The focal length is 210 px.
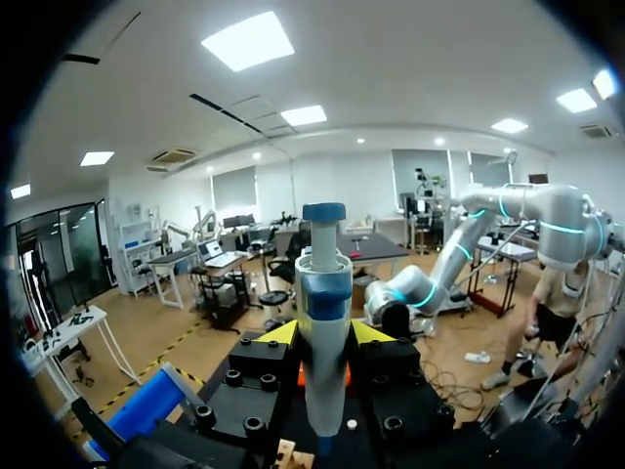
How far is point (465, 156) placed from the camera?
447.3cm

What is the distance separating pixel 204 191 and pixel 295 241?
4471 mm

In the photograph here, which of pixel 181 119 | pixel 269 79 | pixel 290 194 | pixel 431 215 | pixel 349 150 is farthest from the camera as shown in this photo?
pixel 290 194

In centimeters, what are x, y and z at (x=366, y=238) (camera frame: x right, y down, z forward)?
(55.3, -7.7, 260.8)

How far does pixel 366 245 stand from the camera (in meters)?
2.28

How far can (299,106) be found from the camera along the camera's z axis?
234.8 centimetres

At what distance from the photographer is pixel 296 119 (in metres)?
2.74

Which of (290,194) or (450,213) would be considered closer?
(450,213)

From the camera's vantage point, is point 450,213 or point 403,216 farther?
point 403,216

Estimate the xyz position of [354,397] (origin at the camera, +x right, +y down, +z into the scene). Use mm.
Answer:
(86, 425, 462)

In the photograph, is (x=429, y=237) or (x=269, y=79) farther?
(x=429, y=237)

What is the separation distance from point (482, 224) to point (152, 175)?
18.794 ft

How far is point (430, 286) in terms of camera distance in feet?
1.92

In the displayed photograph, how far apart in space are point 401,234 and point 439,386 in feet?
13.87

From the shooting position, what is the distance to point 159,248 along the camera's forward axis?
3.72 m

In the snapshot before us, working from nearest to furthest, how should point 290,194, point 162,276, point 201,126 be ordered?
point 201,126
point 162,276
point 290,194

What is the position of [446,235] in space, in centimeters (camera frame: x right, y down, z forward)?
(142.0, -10.3, 209.0)

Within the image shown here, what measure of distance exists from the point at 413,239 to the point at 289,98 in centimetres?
390.3

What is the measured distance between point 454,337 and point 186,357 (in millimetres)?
2617

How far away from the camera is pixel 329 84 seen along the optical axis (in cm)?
183.7

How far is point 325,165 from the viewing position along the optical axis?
195.74 inches

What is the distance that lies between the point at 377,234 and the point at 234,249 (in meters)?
3.88

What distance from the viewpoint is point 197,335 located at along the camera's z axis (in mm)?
1893
